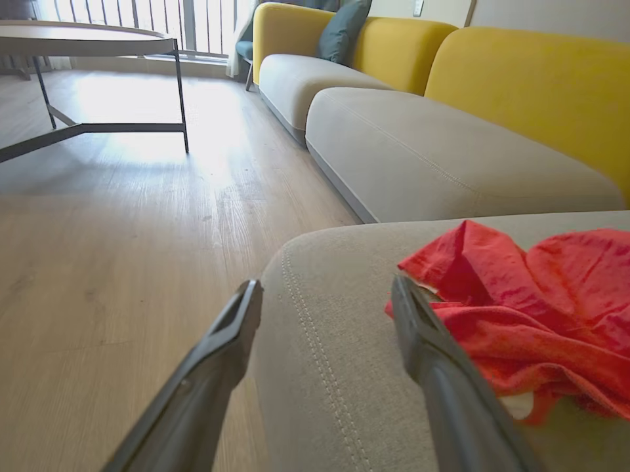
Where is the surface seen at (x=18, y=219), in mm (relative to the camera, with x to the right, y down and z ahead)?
(-868, -49, 941)

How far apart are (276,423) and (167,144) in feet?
4.947

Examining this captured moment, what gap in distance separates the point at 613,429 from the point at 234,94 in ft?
9.051

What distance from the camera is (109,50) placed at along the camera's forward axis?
0.947m

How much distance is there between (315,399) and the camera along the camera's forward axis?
245 mm

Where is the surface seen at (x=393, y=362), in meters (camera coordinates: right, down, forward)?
(0.058, 0.094, 0.238)

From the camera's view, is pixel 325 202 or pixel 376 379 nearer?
pixel 376 379

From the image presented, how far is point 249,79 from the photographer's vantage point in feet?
9.090

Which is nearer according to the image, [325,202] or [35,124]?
[325,202]

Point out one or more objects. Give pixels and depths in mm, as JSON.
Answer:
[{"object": "seat", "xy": [331, 380], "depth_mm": 244}]

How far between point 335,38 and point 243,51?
103.9cm

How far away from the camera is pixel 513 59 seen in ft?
3.501

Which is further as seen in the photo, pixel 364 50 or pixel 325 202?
pixel 364 50

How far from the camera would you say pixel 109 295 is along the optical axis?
2.428 feet

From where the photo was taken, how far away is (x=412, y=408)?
209mm

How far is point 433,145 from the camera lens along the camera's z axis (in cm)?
74.4

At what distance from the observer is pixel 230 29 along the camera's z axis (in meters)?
3.001

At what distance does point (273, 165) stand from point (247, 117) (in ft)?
2.543
